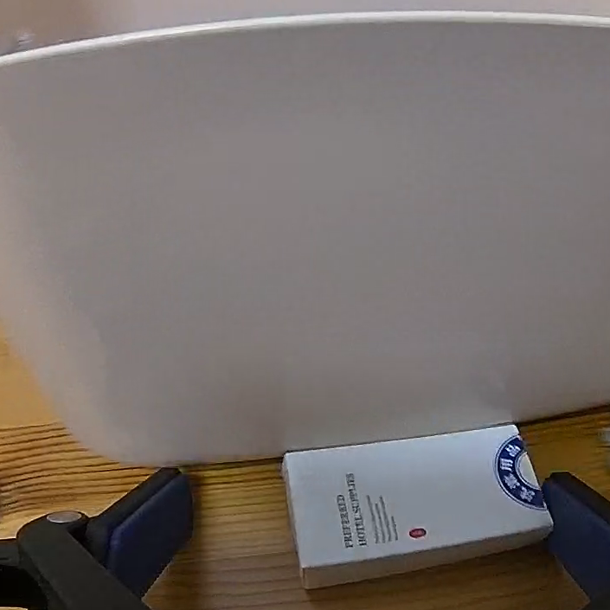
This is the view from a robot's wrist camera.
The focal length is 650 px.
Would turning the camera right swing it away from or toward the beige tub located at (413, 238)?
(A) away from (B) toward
(B)
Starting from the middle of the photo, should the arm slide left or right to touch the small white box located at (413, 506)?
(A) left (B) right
(B)
